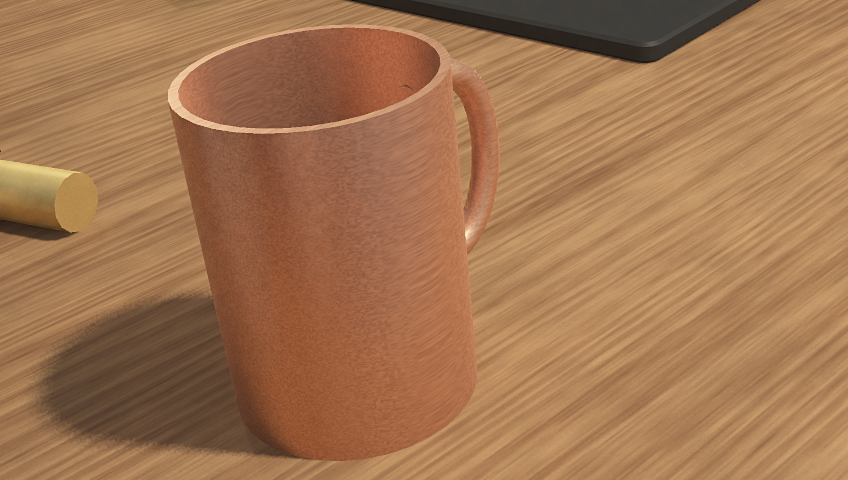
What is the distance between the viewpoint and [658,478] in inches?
12.56

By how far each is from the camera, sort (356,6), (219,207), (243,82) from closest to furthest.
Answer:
1. (219,207)
2. (243,82)
3. (356,6)

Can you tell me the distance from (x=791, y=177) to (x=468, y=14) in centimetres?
26.2

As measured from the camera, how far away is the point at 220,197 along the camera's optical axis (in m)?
0.302

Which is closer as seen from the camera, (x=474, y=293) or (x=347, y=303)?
(x=347, y=303)

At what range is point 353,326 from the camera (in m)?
0.314

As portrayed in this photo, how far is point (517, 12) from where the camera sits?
2.133ft

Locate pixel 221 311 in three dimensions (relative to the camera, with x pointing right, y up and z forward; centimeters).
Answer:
(-6.2, -2.2, 33.4)

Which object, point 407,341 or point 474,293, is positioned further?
point 474,293

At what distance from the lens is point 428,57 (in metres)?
0.333

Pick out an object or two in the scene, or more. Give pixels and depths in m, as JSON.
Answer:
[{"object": "mug", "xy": [339, 230], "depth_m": 0.298}]

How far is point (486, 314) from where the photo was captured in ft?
1.313

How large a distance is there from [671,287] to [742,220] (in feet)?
0.191

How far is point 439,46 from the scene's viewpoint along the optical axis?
1.073ft

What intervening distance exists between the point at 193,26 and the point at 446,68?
451 millimetres

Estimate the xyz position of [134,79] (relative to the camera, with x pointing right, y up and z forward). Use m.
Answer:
(-0.172, 0.095, 0.647)

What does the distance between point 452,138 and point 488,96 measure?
62mm

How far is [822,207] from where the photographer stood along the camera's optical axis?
444mm
